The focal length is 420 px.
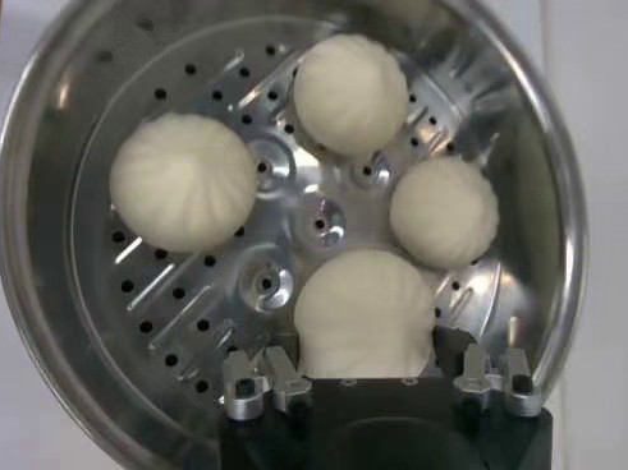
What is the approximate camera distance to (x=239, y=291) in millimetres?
261

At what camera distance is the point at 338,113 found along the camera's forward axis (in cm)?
25.1

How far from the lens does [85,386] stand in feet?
0.604

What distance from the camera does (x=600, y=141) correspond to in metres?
0.461

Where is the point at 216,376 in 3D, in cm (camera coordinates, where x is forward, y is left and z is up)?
(24.8, 5.6, -8.2)

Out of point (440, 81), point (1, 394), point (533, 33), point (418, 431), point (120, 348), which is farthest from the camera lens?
point (533, 33)

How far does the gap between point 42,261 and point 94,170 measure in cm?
6.9

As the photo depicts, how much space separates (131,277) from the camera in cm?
24.4

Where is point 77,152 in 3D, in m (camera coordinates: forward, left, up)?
(0.231, 0.123, 0.043)

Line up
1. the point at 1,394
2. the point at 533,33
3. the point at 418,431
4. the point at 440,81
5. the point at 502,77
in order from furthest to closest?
the point at 533,33, the point at 1,394, the point at 440,81, the point at 502,77, the point at 418,431

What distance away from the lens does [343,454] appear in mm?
126

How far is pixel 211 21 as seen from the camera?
0.266m

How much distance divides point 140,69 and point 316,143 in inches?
4.44

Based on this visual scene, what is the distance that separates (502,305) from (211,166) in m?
0.202

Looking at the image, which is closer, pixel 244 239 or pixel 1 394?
pixel 244 239

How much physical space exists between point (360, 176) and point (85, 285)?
0.174 m

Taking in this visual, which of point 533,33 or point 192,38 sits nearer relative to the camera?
point 192,38

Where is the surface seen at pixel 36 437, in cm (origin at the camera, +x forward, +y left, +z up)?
(34.8, 21.9, -16.1)

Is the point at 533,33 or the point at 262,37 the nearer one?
the point at 262,37

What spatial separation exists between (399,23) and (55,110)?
203 millimetres

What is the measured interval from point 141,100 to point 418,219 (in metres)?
0.181

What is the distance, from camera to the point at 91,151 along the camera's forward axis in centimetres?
24.2

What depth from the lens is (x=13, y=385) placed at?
13.82 inches
